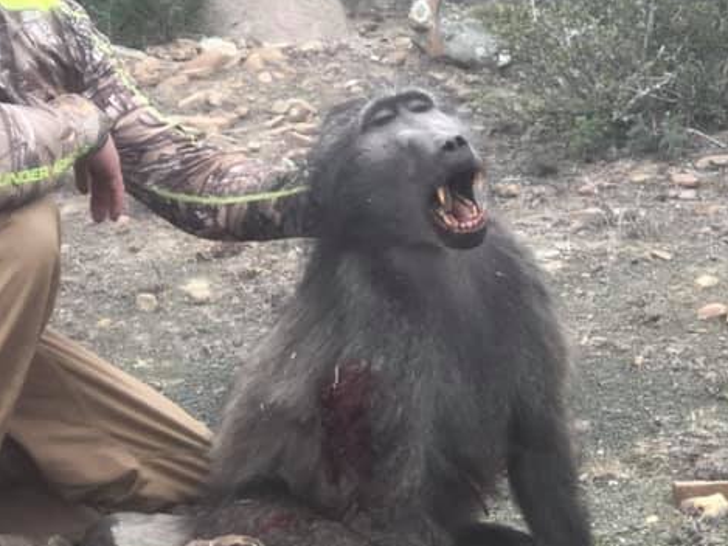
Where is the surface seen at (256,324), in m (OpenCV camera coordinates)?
(-0.38, 0.18, 5.10)

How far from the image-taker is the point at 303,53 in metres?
8.82

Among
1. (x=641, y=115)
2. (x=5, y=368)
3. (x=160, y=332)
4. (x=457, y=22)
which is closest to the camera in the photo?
(x=5, y=368)

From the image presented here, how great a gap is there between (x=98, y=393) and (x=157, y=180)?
1.51ft

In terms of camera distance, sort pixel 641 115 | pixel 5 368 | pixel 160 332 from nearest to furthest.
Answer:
1. pixel 5 368
2. pixel 160 332
3. pixel 641 115

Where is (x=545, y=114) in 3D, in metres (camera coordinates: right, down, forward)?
(0.86, -0.75, 6.96)

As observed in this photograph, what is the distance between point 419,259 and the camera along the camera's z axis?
2.62 m

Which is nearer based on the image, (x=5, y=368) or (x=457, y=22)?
(x=5, y=368)

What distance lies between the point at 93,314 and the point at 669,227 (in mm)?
2254

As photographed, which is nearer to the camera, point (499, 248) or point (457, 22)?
point (499, 248)

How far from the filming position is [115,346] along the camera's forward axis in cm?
502

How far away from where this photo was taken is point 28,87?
282cm

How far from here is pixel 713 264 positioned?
5.31 m

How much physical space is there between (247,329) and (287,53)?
13.3ft

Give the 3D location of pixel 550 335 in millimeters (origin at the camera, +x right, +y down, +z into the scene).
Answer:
(344, 116, 2733)

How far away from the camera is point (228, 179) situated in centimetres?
294

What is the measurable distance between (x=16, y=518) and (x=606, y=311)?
251 centimetres

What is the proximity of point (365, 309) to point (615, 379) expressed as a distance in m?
2.03

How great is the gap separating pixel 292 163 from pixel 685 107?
14.2 ft

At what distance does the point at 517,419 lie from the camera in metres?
2.68

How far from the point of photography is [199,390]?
4578 millimetres

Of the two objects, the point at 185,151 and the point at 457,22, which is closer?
the point at 185,151

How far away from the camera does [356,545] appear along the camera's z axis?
8.14 feet
